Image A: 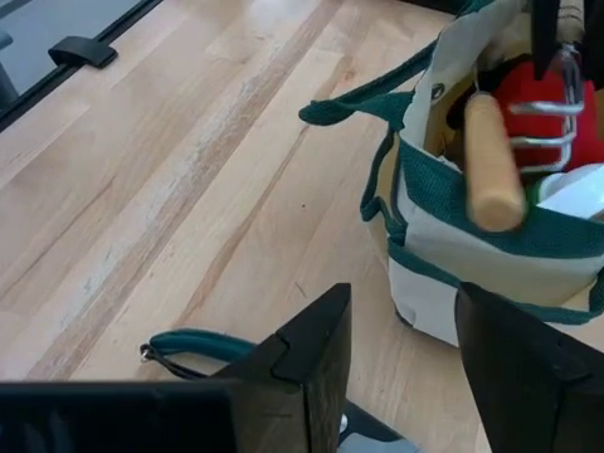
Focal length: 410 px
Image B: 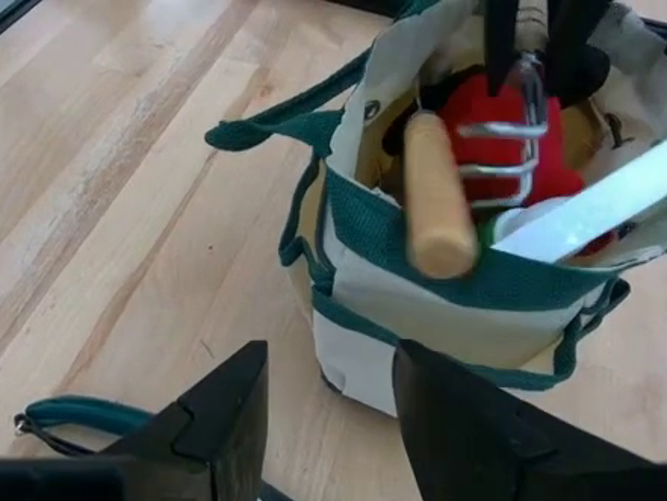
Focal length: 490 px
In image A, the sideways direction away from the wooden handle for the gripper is left.
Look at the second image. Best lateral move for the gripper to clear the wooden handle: left.
